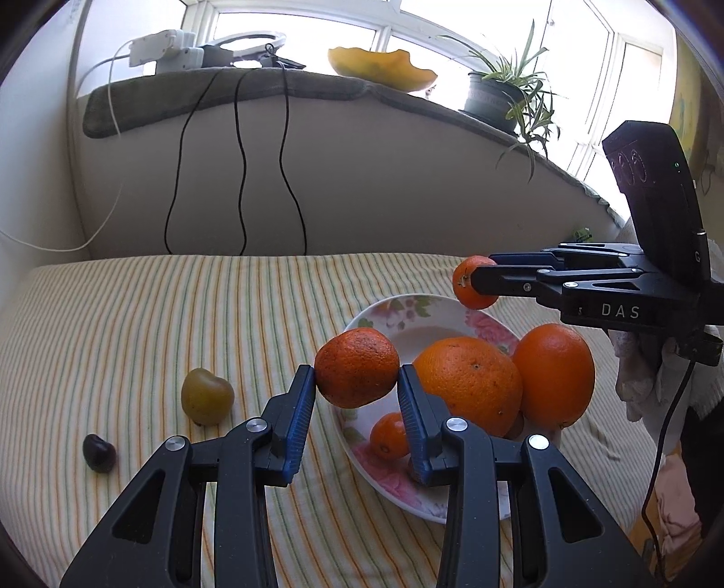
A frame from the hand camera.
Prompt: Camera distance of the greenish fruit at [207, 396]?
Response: approximately 129 millimeters

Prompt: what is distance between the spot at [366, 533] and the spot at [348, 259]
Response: approximately 248 millimeters

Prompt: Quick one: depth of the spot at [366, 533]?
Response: approximately 110 millimeters

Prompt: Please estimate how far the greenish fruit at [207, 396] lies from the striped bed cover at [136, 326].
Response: approximately 103 millimeters

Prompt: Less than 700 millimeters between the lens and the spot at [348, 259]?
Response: yes

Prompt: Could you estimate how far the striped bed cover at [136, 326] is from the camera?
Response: approximately 166 millimeters

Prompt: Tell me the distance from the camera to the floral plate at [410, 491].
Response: approximately 113 millimeters

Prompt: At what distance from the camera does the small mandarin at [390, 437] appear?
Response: approximately 122 millimeters

